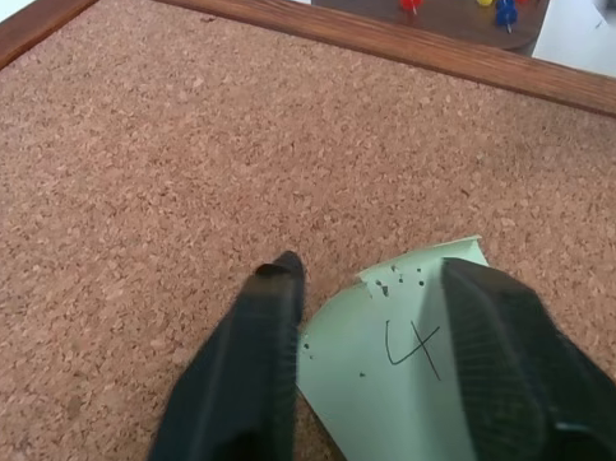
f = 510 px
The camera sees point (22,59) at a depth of 6.5 in.
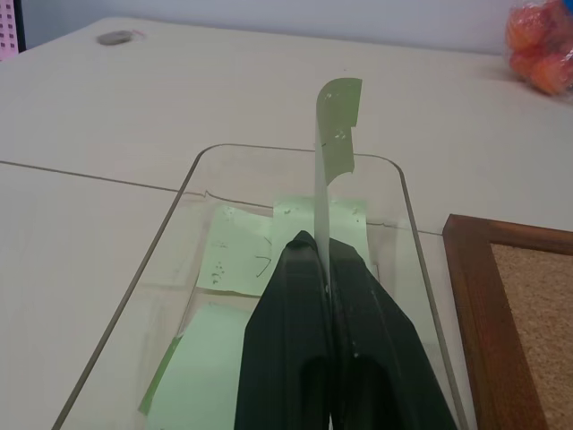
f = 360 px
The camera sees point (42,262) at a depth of 7.6 in.
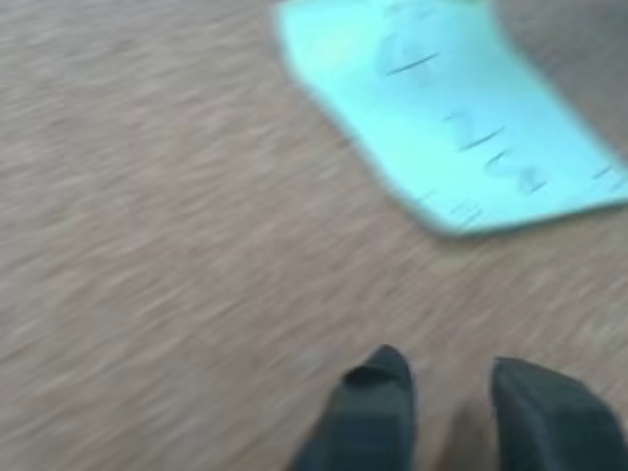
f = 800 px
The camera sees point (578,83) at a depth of 7.3 in.
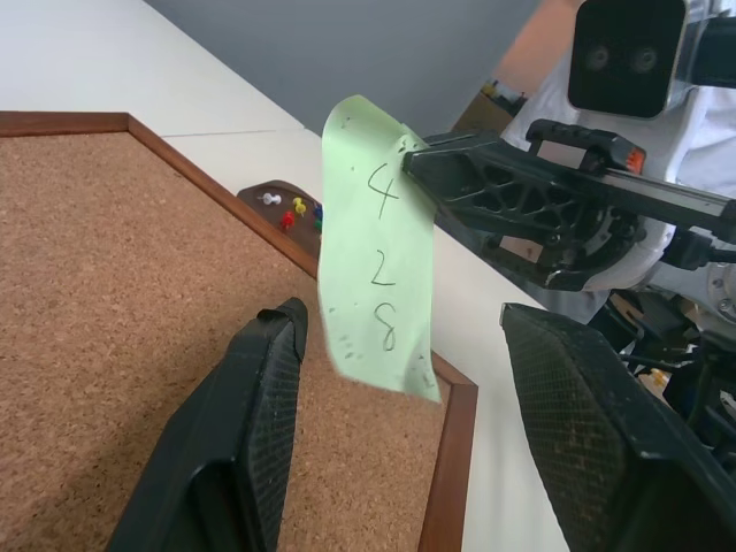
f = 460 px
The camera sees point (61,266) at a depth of 6.8 in.
